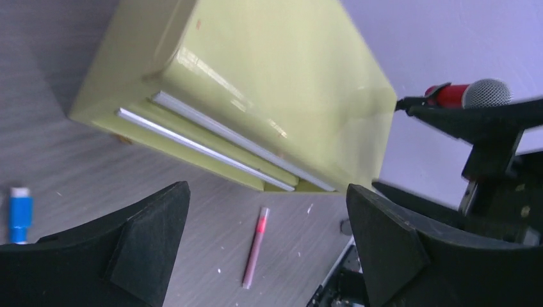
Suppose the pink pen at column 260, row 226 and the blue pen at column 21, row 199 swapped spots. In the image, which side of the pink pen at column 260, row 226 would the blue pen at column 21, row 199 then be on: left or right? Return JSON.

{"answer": "right"}

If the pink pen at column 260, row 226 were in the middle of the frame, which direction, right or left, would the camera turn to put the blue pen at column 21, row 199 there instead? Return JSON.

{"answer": "left"}

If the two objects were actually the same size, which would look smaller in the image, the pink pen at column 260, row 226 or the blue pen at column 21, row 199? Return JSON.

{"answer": "the pink pen"}

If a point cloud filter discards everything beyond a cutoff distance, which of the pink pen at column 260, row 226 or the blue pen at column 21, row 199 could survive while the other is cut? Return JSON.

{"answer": "the blue pen"}

